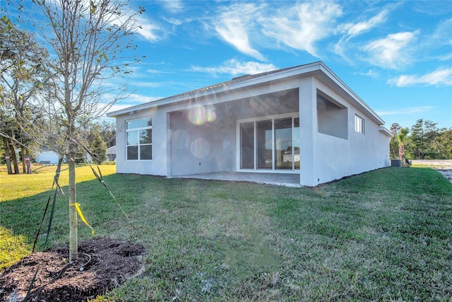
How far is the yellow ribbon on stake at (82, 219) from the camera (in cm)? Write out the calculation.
Edge pixels: (70, 203), (94, 233)
Physical size ≈ 34.7 cm
Size in pixels = √((94 - 70)² + (233 - 203)²) = 38 px
Focal length ≈ 230 px
Distance = focal length × physical size / size in pixels = 230 × 34.7 / 38 = 210.0 cm
